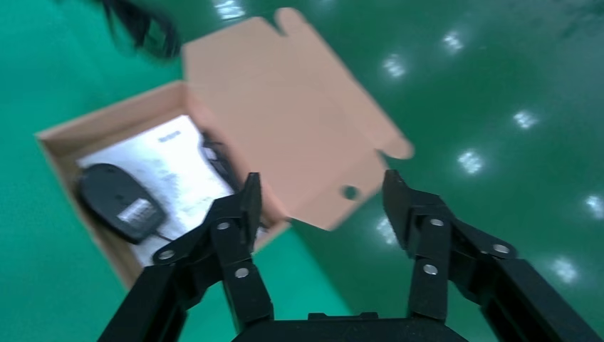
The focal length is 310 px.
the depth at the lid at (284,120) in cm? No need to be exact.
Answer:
44 cm
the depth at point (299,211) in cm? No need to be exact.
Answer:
40 cm
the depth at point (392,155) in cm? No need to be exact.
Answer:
49 cm
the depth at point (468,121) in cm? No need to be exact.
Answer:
59 cm
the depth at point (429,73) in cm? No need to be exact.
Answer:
60 cm
